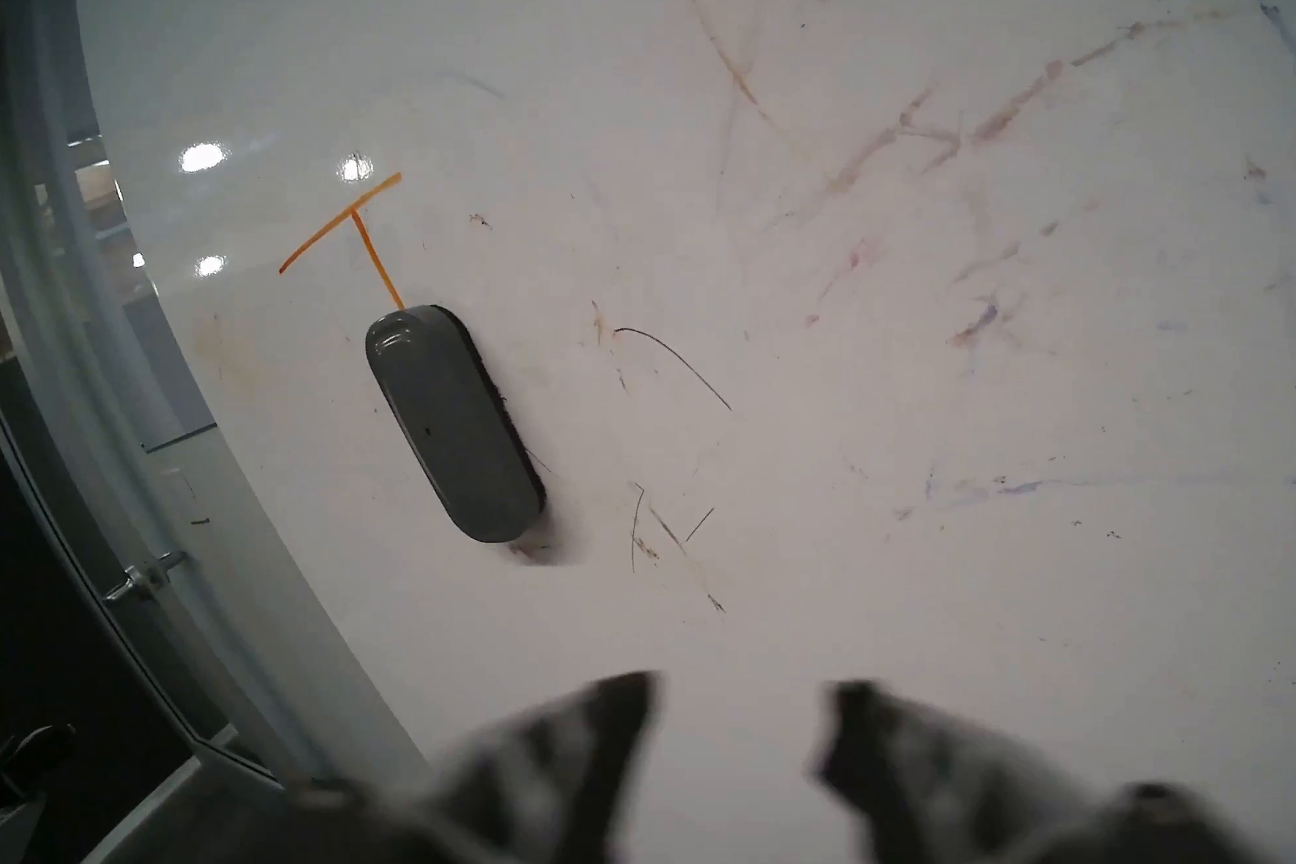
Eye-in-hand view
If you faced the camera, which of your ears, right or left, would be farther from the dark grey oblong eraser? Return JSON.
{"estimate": "left"}
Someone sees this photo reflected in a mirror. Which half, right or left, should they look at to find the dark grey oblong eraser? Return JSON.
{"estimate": "right"}
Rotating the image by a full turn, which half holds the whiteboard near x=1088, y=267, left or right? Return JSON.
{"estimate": "right"}
